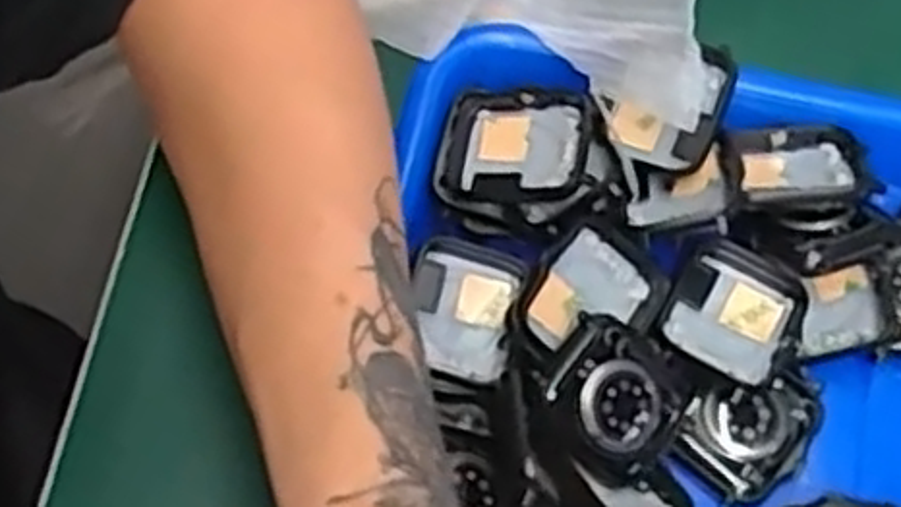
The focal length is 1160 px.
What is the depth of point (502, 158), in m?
0.359
